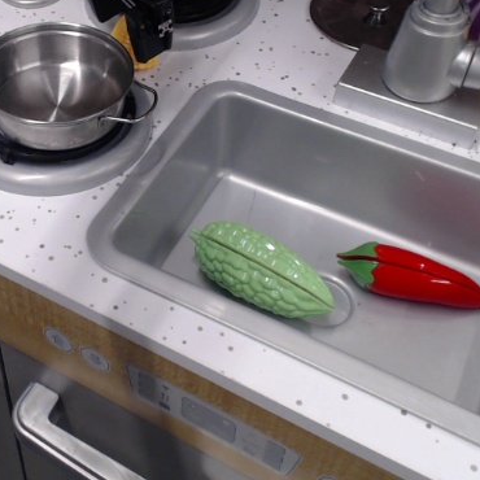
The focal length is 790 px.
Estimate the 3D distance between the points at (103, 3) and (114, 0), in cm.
1.0
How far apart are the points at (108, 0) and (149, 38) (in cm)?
5.9
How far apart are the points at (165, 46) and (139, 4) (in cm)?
5.0
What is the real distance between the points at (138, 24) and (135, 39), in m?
0.017
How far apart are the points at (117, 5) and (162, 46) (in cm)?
5.8
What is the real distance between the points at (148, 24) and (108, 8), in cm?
7.7
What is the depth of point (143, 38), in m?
0.503
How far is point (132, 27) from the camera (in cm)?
49.8
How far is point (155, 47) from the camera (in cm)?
52.9
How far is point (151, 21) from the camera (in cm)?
49.2
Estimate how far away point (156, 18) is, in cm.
48.8
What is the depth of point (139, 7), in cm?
49.3
